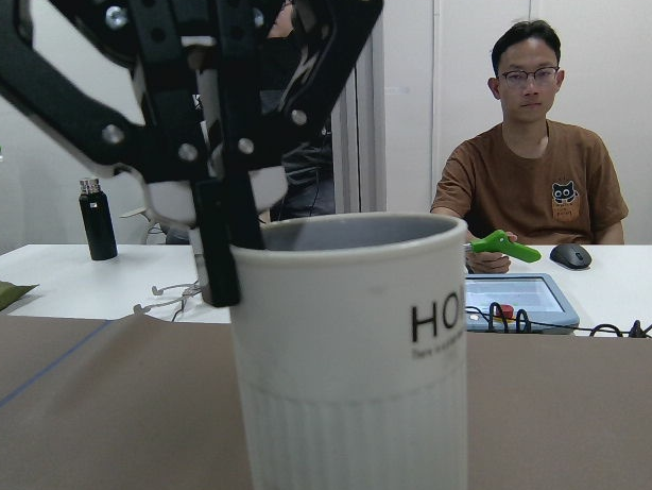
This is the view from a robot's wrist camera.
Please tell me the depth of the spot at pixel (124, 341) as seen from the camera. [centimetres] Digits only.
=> 68.9
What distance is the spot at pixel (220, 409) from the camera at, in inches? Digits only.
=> 20.8
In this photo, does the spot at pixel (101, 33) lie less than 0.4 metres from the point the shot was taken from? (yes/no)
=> yes
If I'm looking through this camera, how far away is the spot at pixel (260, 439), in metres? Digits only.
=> 0.219
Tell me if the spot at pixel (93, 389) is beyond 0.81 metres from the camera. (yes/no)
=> no
